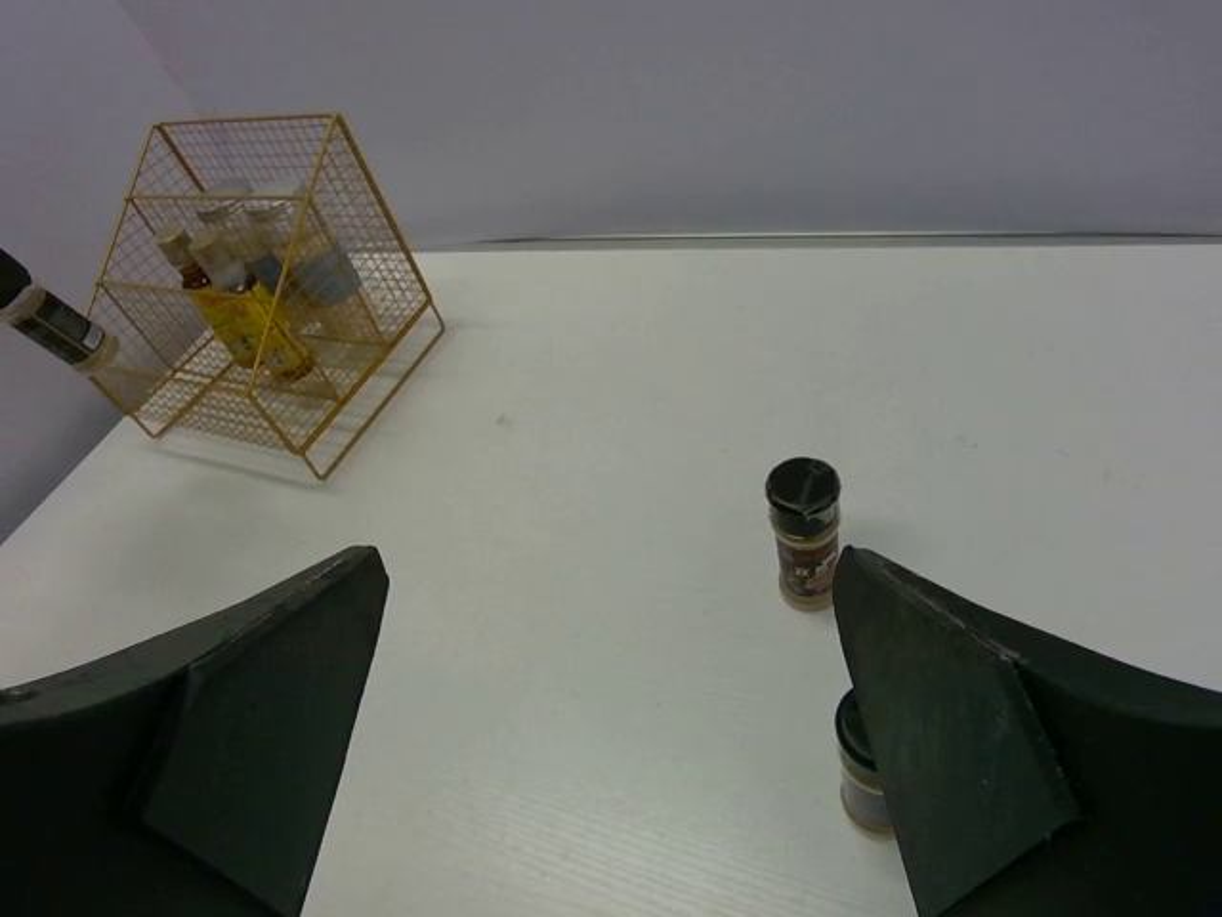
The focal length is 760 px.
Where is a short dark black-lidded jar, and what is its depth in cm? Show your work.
Location: (804, 486)
Edge pixels: (776, 533), (837, 533)
Apparent span = 837 - 776 = 61 px
Real span: about 3.4 cm
Distance = focal length * real span / apparent span = 760 * 3.4 / 61 = 42.4 cm
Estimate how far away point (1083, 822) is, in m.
0.070
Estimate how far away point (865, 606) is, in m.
0.130
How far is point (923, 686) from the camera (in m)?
0.105
